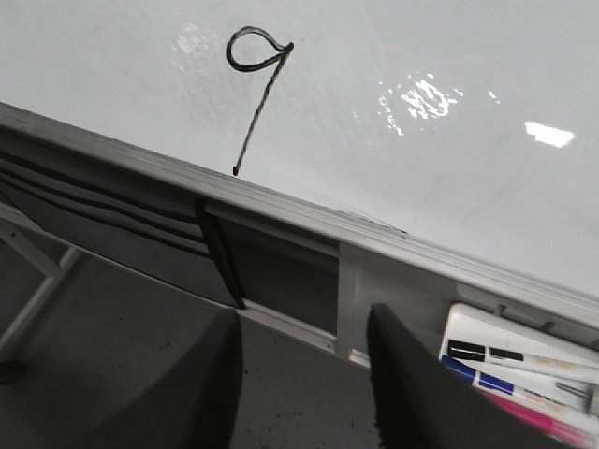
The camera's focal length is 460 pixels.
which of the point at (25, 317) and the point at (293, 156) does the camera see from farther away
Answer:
The point at (25, 317).
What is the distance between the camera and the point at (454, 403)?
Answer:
About 2.8 inches.
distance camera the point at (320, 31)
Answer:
About 11.4 inches.
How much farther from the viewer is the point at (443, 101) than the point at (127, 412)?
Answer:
About 8.2 inches.
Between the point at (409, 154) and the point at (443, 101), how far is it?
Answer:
About 1.5 inches.
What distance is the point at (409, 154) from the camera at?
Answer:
About 11.6 inches.
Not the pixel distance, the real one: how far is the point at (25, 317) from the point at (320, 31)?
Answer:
About 46.1 inches.
